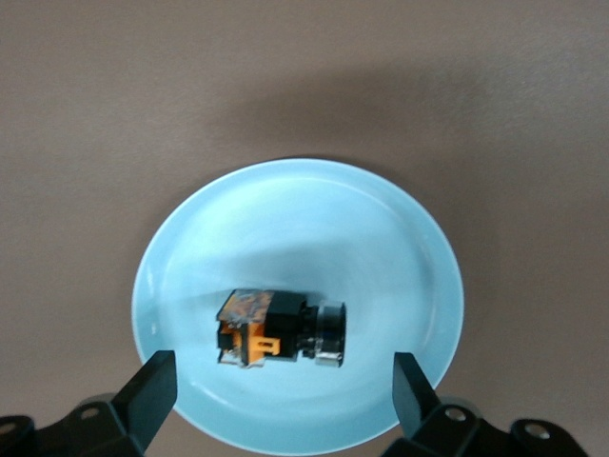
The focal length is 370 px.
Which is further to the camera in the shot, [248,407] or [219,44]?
[248,407]

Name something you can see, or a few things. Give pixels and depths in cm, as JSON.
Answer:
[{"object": "switch", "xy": [281, 328], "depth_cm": 18.6}, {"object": "plate", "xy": [304, 219], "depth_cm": 20.5}]

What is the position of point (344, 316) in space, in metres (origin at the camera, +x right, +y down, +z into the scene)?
(0.020, 0.044, 0.193)

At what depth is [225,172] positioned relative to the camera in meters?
0.201

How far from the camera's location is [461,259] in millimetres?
221

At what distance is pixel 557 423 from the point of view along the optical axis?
259mm

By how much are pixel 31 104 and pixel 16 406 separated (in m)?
0.192

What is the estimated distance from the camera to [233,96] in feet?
0.625

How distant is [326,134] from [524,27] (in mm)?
114

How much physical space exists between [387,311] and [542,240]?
0.102 metres

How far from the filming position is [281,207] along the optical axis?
20.1 cm

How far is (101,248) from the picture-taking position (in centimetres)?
21.1

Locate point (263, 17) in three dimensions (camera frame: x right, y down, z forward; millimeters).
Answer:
(-22, -106, 181)

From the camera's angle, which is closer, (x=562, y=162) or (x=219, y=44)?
(x=219, y=44)

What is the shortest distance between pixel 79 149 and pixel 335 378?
7.89 inches

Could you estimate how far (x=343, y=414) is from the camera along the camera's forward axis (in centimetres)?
24.0

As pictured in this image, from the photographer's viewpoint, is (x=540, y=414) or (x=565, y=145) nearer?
(x=565, y=145)

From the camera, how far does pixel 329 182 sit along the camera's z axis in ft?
0.640
